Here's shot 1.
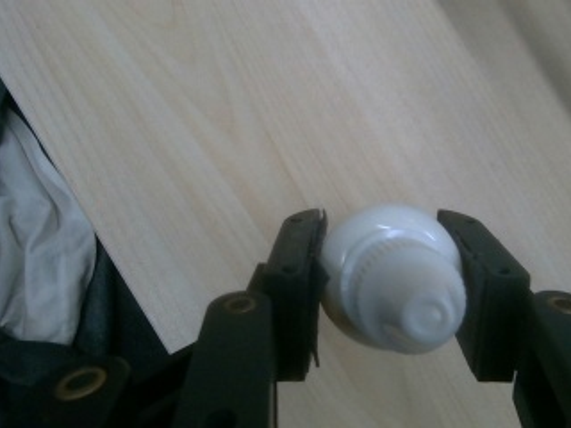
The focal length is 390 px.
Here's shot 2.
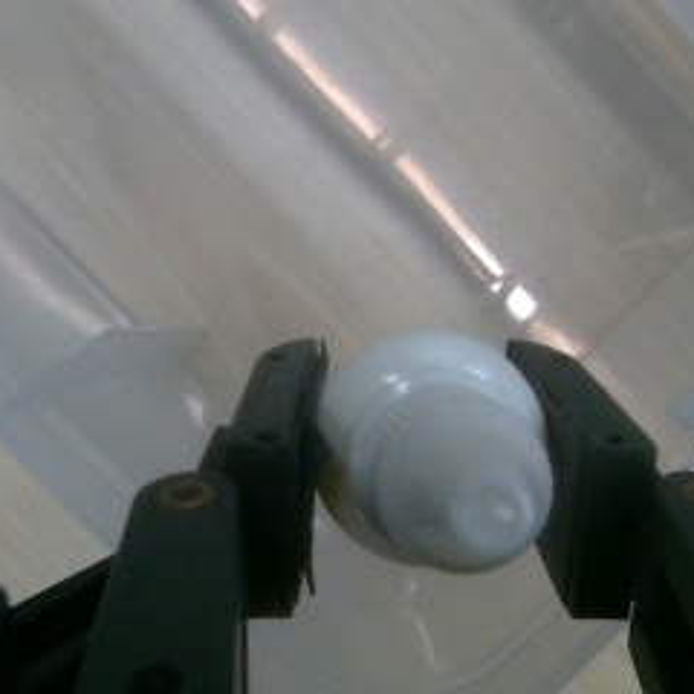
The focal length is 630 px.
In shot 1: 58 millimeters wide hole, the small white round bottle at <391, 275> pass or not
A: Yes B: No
A: Yes
